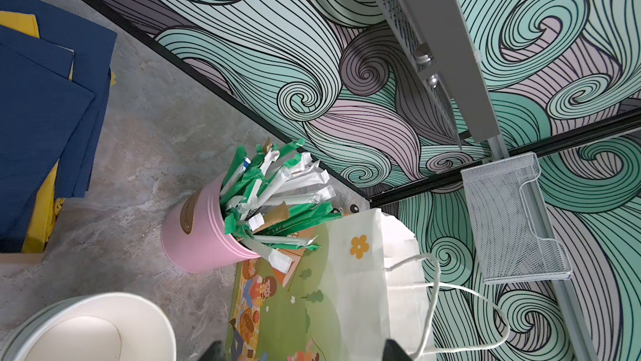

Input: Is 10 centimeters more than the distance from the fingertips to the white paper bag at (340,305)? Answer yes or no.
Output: no
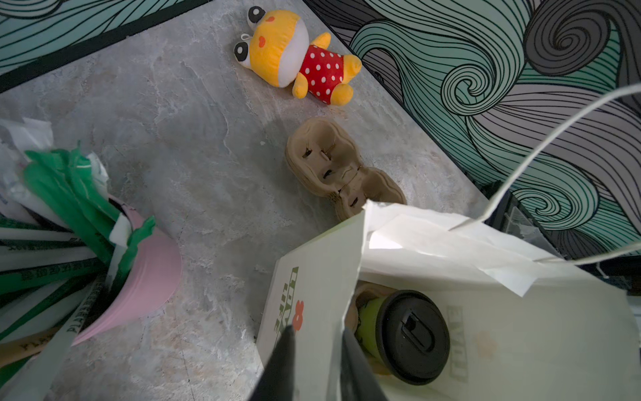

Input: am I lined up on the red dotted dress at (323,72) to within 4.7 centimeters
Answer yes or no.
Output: no
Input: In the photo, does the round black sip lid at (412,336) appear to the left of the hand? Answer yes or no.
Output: no
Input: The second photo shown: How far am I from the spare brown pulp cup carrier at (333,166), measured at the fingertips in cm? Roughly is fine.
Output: 31 centimeters away.
